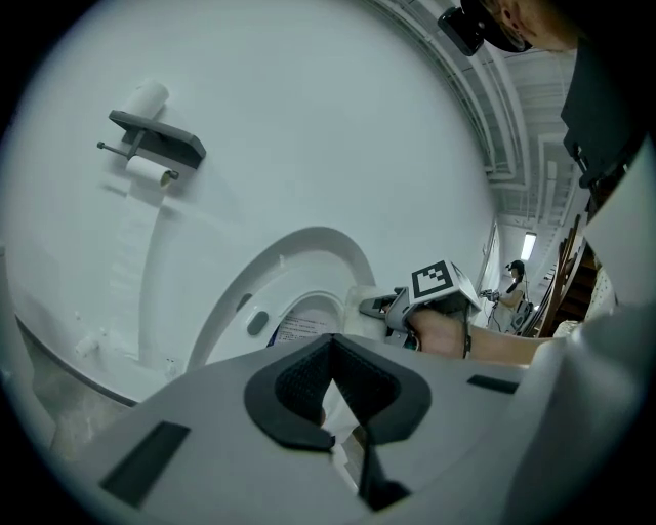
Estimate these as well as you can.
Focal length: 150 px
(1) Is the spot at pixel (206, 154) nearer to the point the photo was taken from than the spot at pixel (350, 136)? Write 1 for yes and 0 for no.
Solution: 1
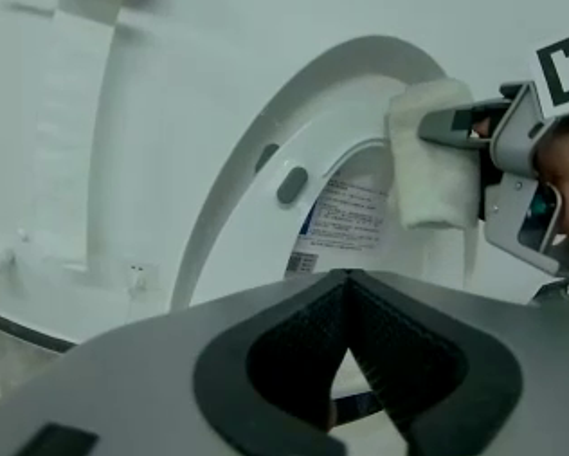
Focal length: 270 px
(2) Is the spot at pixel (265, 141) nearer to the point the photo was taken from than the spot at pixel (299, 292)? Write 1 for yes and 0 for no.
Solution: 0
